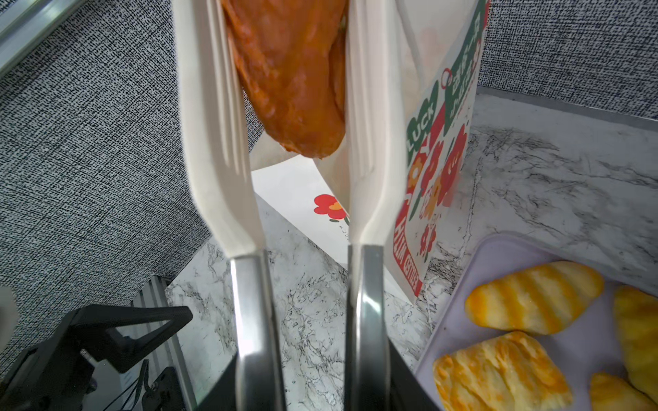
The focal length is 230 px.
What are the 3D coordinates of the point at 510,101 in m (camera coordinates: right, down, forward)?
(0.324, -0.152, 0.389)

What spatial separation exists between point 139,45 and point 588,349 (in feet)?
2.270

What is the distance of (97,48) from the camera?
0.348 metres

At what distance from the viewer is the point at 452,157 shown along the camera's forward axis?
261 mm

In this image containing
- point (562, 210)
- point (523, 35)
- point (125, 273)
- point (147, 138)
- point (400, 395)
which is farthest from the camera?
point (125, 273)

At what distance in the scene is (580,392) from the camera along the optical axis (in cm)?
22.3

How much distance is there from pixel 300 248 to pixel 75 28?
1.488 feet

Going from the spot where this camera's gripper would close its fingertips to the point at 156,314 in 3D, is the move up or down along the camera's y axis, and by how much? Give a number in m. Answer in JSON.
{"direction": "down", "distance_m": 0.045}

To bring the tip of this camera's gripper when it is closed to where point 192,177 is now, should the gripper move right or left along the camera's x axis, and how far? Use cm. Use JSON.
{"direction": "left", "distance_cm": 2.8}

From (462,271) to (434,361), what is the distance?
0.375 feet

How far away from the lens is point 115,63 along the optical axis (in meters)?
0.366

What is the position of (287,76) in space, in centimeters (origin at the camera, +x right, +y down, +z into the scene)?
(-1.0, -3.6, 7.3)

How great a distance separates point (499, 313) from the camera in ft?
0.818

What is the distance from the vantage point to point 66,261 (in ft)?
1.445

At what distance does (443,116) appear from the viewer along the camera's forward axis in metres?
0.174

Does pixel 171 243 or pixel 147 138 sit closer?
pixel 147 138

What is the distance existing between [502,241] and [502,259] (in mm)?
23

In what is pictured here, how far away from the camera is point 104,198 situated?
0.436 meters

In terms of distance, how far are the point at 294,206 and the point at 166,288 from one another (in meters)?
0.504

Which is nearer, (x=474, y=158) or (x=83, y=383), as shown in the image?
(x=83, y=383)

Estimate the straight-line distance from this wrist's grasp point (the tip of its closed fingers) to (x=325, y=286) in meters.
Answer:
0.296

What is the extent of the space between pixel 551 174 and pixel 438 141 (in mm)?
261

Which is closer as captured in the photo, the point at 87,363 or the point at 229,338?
the point at 87,363

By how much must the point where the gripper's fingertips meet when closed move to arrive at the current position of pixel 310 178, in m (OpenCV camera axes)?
(-0.005, -0.062, 0.058)

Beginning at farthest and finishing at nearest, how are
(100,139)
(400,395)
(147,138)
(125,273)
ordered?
(125,273) → (147,138) → (100,139) → (400,395)

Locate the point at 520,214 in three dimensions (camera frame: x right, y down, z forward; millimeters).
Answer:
(272, 22, 311)

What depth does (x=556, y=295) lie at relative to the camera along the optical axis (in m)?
0.233
